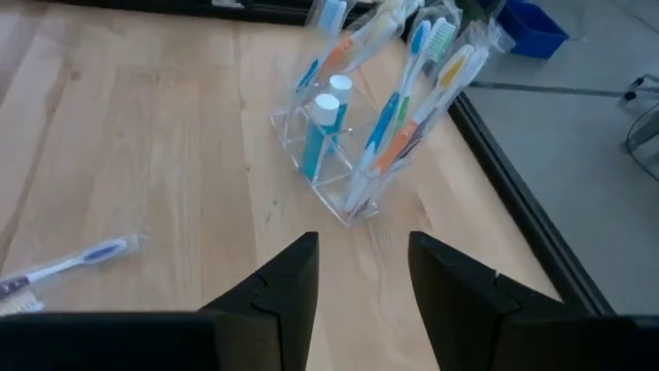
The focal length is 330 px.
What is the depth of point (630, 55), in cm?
319.0
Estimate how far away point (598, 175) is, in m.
1.922
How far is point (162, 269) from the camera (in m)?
0.273
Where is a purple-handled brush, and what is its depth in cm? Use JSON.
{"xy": [108, 248], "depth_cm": 27.1}
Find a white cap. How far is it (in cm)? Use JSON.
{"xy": [323, 108], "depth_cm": 29.6}
